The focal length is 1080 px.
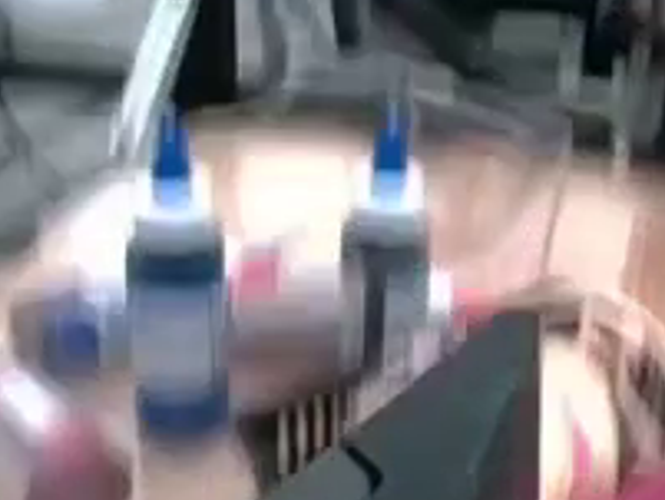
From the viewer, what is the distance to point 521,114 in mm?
752

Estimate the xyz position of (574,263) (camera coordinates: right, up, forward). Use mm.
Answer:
(132, -8, 579)

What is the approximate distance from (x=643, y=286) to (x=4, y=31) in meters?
0.595

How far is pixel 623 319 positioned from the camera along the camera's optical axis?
1.232 ft

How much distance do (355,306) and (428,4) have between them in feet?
1.252

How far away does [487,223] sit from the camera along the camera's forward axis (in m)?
0.629

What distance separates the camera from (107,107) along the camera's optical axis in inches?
33.68

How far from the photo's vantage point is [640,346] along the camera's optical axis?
366 mm

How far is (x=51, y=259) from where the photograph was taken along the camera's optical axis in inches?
23.31

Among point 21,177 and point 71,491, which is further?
point 21,177

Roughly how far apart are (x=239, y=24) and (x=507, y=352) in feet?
2.465

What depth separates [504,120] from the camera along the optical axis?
76.1 centimetres

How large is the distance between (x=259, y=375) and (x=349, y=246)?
0.300ft

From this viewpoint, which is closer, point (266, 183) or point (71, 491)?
point (71, 491)

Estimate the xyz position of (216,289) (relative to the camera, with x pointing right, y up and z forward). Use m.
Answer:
(-0.041, -0.014, 0.422)

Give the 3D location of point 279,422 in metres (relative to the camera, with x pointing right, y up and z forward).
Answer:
(-0.015, -0.055, 0.362)

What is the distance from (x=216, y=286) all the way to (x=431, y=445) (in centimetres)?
34.8

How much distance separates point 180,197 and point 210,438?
0.317 ft

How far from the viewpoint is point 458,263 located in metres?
0.581

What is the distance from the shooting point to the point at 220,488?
408 millimetres
